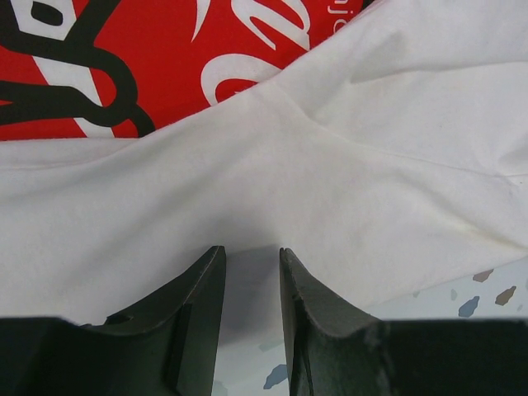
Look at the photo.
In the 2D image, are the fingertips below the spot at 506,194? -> Yes
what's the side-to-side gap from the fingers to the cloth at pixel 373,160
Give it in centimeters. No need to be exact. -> 6 cm to the right
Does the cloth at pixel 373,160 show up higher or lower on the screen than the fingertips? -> Higher
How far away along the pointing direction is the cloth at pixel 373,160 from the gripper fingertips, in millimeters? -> Around 40 mm
